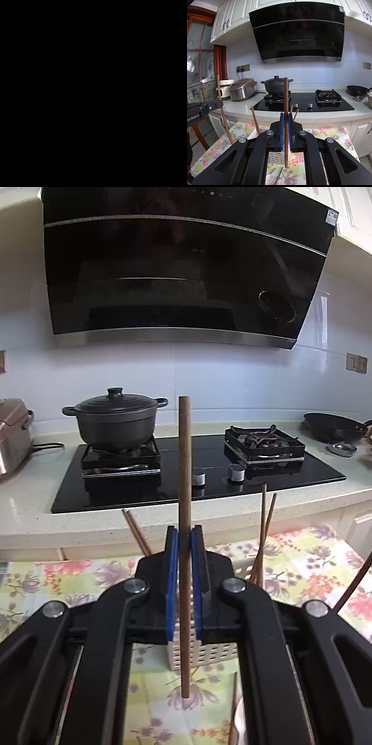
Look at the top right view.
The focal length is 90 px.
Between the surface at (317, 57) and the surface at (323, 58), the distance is 0.077 m.
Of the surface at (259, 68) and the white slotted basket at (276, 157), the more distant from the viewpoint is the surface at (259, 68).
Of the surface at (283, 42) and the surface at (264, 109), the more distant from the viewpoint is the surface at (283, 42).
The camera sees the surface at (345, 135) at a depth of 0.365 m.
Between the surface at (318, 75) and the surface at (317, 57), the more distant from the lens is the surface at (318, 75).
